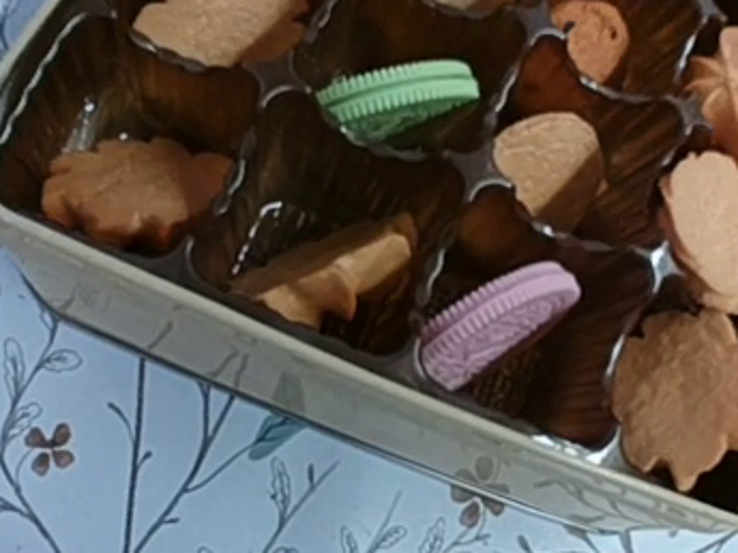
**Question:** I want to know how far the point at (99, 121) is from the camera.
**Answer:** The point at (99, 121) lies at roughly 15.5 cm from the camera.

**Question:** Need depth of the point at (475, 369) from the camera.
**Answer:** The scene depth at the point at (475, 369) is 14.9 cm.

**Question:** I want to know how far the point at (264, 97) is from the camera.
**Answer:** From the viewpoint of this photo, the point at (264, 97) is 13.3 cm away.

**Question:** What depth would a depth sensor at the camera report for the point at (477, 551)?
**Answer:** Judging by eye, the point at (477, 551) is 16.9 cm from the camera.

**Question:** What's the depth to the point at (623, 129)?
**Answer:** From the lens, the point at (623, 129) is about 16.7 cm away.

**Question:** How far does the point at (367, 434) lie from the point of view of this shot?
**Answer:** In this image, the depth of the point at (367, 434) is roughly 14.9 cm.

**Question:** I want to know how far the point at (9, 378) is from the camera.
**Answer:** From the lens, the point at (9, 378) is about 15.6 cm away.

